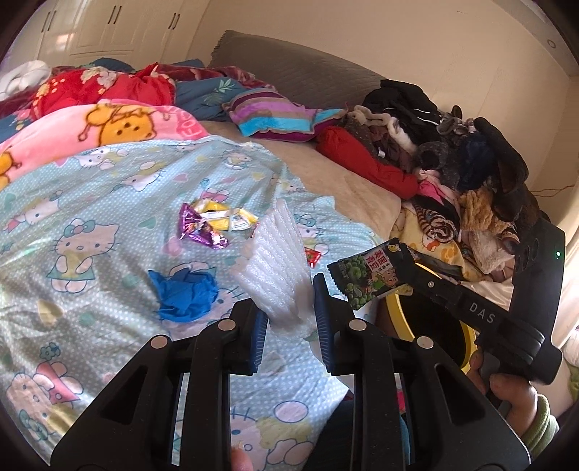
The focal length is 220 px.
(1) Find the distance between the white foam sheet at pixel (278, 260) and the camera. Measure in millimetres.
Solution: Approximately 104 mm.
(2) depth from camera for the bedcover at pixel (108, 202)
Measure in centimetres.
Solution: Its depth is about 25.1 cm.
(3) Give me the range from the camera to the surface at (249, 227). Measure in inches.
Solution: Somewhere near 13.4 in.
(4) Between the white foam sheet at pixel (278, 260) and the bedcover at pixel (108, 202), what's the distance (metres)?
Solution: They're about 0.310 m apart.
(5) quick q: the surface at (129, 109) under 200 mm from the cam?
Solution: no
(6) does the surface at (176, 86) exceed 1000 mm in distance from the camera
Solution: no
